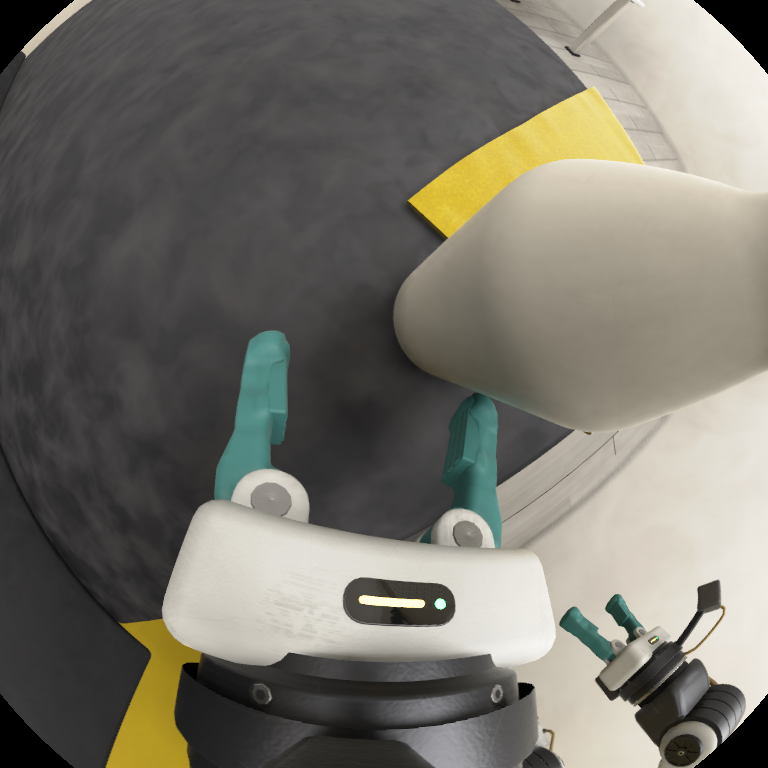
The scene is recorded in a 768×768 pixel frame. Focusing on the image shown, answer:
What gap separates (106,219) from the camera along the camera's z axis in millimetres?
122

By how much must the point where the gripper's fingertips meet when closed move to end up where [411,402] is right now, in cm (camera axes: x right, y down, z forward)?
(1.9, 1.1, 4.7)

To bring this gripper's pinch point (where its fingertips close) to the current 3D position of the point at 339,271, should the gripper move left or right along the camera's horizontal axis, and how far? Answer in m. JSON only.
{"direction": "left", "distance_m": 0.021}

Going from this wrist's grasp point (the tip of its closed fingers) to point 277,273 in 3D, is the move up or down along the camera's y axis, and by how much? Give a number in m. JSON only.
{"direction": "up", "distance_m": 0.061}

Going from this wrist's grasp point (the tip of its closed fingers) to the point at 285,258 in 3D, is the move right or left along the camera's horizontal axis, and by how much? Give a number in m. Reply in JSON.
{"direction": "left", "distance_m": 0.051}

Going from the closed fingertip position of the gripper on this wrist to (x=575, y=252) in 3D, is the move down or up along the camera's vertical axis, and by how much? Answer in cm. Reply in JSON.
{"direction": "up", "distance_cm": 1.9}

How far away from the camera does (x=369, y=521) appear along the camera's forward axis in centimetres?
17.8

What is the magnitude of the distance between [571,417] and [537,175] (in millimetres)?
48

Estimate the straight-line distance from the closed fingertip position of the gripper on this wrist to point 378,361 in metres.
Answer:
0.04

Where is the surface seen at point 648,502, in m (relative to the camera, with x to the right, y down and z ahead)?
(1.152, 0.516, 0.856)

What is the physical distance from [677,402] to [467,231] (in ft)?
0.19

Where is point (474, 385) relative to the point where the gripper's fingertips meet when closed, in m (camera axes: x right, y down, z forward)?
(0.031, 0.001, -0.035)

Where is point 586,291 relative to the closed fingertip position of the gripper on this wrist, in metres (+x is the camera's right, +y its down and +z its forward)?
(0.033, -0.013, -0.088)

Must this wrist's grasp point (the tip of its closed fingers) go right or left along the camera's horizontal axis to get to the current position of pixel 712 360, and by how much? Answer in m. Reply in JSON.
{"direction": "right", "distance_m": 0.049}

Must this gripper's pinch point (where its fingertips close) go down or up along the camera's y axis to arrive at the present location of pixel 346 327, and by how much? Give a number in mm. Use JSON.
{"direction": "up", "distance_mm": 30}

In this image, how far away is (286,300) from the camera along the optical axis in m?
0.15

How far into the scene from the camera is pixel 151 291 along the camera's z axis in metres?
0.14

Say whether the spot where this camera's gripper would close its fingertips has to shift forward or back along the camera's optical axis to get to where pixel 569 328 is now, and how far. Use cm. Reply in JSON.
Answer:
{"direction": "back", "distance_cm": 8.3}

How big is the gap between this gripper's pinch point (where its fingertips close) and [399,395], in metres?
0.05

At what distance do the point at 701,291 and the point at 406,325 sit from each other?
11.1 cm
